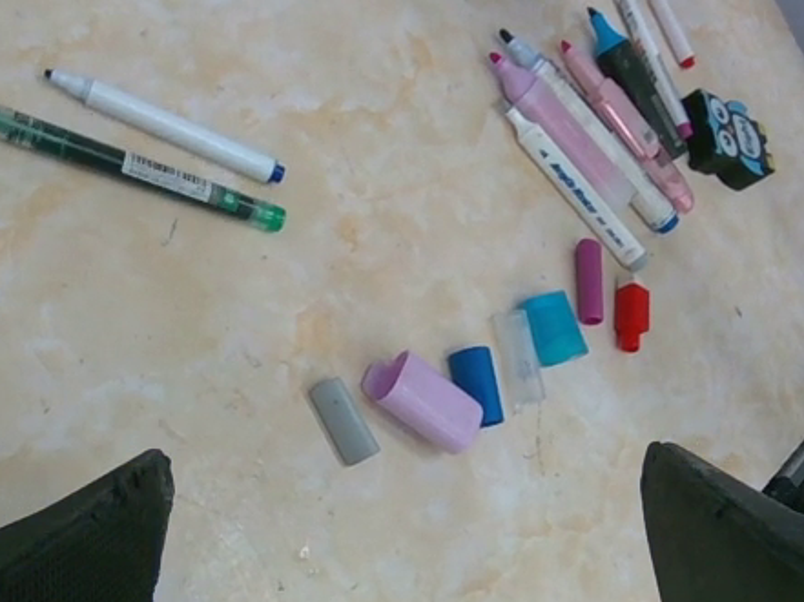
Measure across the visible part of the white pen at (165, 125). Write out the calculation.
True size ≈ 8.6 cm
Edges: (44, 72), (281, 176)
Size in the image = sqrt((281 - 44)^2 + (176 - 72)^2) = 259 px
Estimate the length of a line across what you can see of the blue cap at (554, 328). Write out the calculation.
True size ≈ 3.0 cm
Edges: (543, 296), (565, 359)
Size in the image = sqrt((565 - 543)^2 + (359 - 296)^2) = 67 px
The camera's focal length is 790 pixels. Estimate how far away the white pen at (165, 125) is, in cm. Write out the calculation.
Distance from the camera = focal length * true size / size in the image = 790 * 8.6 / 259 = 26.2 cm
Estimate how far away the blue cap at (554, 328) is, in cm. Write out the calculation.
Distance from the camera = focal length * true size / size in the image = 790 * 3.0 / 67 = 35.4 cm
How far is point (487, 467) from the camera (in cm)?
31.8
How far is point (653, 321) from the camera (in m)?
0.412
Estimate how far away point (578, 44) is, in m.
0.448
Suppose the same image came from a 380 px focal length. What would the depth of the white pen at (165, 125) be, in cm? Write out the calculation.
Distance from the camera = focal length * true size / size in the image = 380 * 8.6 / 259 = 12.6 cm
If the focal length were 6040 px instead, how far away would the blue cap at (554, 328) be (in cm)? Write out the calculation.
Distance from the camera = focal length * true size / size in the image = 6040 * 3.0 / 67 = 270.4 cm
